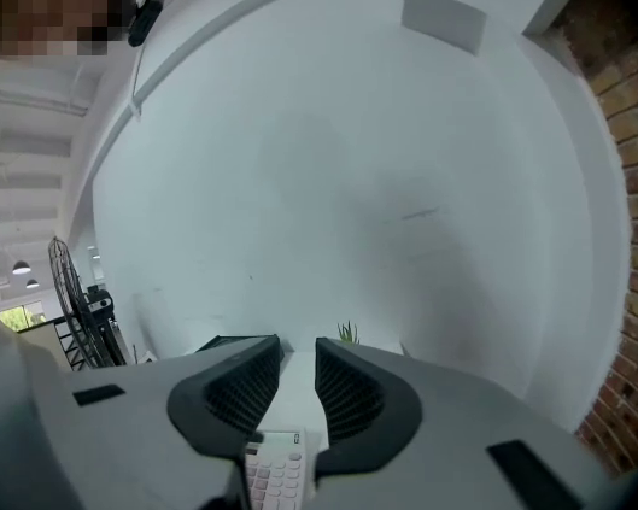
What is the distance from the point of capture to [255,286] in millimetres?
544

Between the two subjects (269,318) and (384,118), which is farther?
(269,318)

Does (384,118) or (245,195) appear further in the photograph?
(245,195)

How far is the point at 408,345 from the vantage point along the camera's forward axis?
0.457 meters

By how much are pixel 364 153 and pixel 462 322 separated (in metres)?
0.514

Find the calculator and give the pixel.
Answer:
(276, 480)

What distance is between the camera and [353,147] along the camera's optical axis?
424 millimetres

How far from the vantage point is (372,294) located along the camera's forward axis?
463 millimetres

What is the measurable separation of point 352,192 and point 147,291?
3.616 feet

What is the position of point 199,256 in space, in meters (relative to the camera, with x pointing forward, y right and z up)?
(0.588, -0.438, -0.006)

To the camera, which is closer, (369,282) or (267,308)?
(369,282)

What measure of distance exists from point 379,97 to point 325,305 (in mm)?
592

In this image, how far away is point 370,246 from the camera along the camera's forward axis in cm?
44.9

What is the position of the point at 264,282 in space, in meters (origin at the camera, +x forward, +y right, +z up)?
(0.534, -0.164, -0.085)

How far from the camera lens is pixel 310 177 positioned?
46.0 centimetres

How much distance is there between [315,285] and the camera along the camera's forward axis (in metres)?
0.496

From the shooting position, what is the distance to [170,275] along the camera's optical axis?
652mm

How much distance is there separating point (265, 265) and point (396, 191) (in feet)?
1.342
